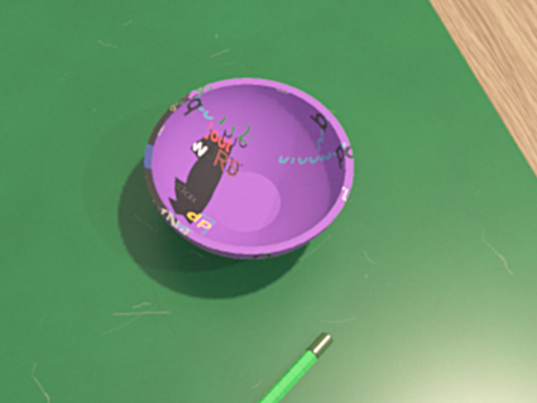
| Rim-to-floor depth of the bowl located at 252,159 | 4.2 centimetres |
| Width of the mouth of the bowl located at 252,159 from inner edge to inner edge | 10.4 centimetres |
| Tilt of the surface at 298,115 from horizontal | 66° |
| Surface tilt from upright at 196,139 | 39° |
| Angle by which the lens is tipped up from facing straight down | 31° |
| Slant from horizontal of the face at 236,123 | 51° |
